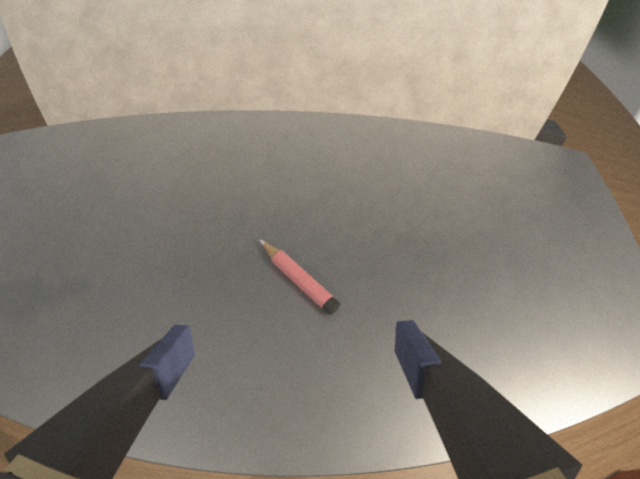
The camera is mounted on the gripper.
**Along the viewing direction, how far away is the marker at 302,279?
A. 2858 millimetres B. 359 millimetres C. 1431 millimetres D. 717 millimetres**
B

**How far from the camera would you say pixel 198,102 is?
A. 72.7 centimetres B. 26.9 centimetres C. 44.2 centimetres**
A

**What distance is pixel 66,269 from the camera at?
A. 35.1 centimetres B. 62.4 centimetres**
A

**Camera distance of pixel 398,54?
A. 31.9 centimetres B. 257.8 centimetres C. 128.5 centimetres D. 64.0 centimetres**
D

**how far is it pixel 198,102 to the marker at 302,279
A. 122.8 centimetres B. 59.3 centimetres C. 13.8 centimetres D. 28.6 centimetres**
B

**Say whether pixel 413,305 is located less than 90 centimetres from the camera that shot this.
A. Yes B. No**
A

